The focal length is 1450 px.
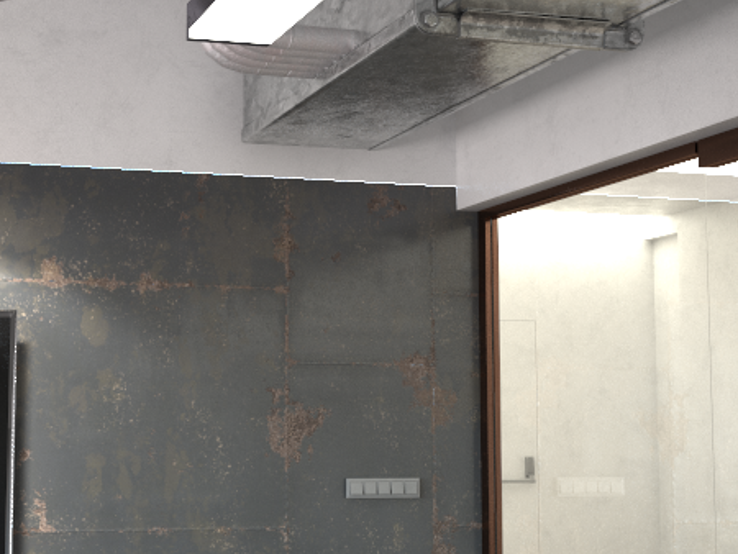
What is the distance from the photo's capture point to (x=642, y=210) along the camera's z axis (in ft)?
16.7

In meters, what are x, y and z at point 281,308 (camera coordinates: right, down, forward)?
(-0.36, 0.13, 5.91)

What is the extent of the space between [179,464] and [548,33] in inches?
95.7

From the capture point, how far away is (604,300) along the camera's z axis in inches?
209

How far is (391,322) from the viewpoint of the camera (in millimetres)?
6078

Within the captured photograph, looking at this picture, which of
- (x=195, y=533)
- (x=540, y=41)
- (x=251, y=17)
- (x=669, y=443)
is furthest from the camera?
(x=195, y=533)

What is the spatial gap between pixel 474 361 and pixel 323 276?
2.47ft

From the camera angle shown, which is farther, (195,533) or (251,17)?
(195,533)

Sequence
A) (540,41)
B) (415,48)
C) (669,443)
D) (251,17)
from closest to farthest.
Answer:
(251,17), (540,41), (415,48), (669,443)

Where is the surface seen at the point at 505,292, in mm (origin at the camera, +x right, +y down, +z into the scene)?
(557, 63, 6056)

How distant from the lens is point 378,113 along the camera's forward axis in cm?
540

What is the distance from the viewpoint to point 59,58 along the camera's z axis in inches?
224

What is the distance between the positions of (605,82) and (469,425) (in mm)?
1711

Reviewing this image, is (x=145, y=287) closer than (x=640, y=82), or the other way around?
(x=640, y=82)

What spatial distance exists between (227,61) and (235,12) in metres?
1.70

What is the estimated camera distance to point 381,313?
606 cm

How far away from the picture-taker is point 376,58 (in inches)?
180

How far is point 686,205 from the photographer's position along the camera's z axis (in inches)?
191

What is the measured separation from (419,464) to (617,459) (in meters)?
1.09

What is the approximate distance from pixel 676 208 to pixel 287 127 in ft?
5.06

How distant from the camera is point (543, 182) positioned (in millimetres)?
5549

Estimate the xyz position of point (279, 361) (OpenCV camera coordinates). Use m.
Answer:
(-0.36, 0.34, 5.89)

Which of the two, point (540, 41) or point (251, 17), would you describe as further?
point (540, 41)
